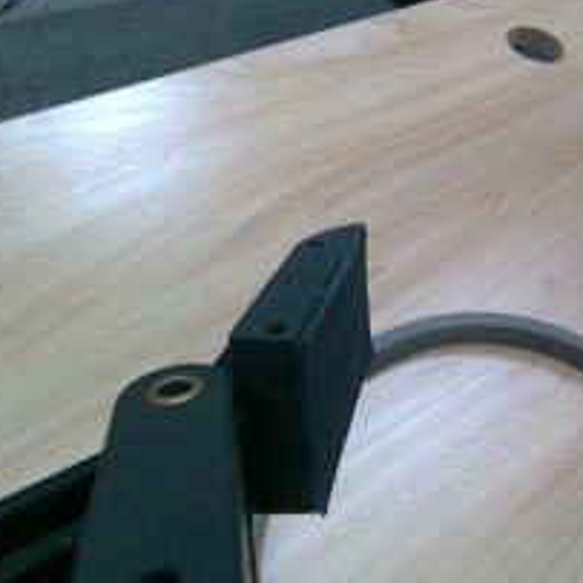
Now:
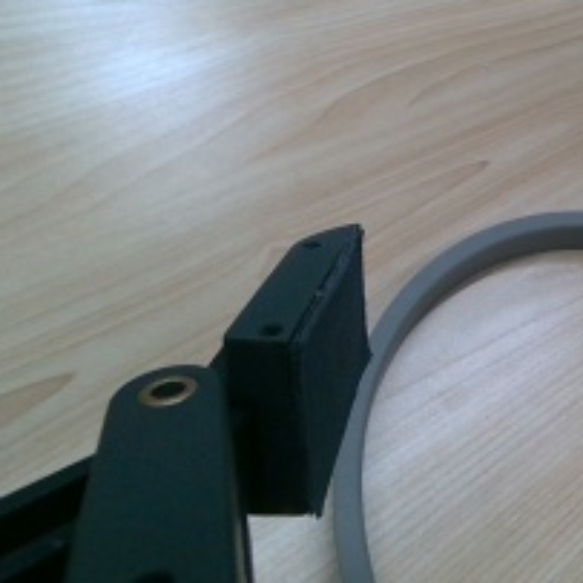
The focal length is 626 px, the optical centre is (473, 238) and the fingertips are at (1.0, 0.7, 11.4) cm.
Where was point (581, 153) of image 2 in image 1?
[467, 250]
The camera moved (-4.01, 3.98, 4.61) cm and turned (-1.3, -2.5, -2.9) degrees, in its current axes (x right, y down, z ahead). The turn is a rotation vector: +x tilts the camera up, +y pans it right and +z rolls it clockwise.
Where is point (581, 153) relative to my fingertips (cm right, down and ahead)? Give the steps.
Match in image 1: (467, 250)
Lens distortion: small
With the camera's turn undone = (467, 250) rotated by (1.3, 2.5, 2.9) degrees = (494, 236)
Shift in x = 494 - 581 = -87 px
Pixels from centre = 494 - 473 = 21 px
Depth = (focal length * move right - pixels from centre * move ahead) / shift = (626 * (-4.01) - 21 * 4.61) / (-87) = (-2510.26 - 96.81) / (-87) = -2607.07 / (-87) = 30.0 cm
Right of the camera = (x - centre x) * depth / focal length = (581 - 473) * 30.0 / 626 = 5.2 cm
Down from the camera = (y - centre y) * depth / focal length = (153 - 238) * 30.0 / 626 = -4.1 cm
From the fingertips = (right, down, depth) - fingertips = (5.2, -4.1, 30.0) - (1.0, 0.7, 11.4) = (4.2, -4.8, 18.6) cm
If I closed now, would that point be between the fingertips? no
